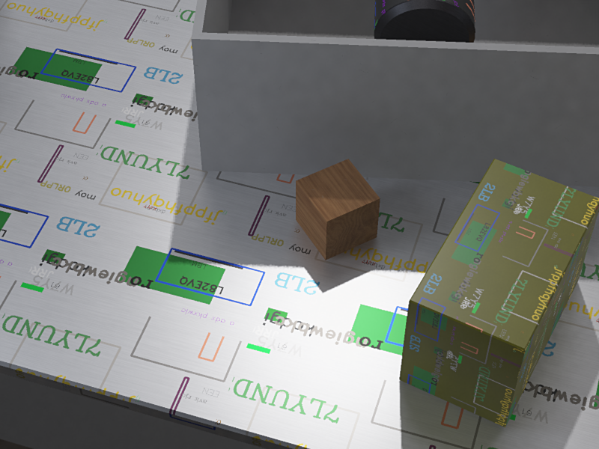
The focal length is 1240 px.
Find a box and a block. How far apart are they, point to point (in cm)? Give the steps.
Box: pixel (496, 291), depth ≈ 68.6 cm
Block: pixel (337, 209), depth ≈ 77.9 cm
Offset in the image plane ≈ 9.7 cm
Depth offset = 77.9 - 68.6 = 9.3 cm
Straight-line distance = sqrt(offset in the image plane^2 + depth offset^2) = sqrt(9.7^2 + 9.3^2) = 13.4 cm
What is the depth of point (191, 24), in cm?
94.7
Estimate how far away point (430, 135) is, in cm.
81.4
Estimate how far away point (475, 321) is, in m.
0.673
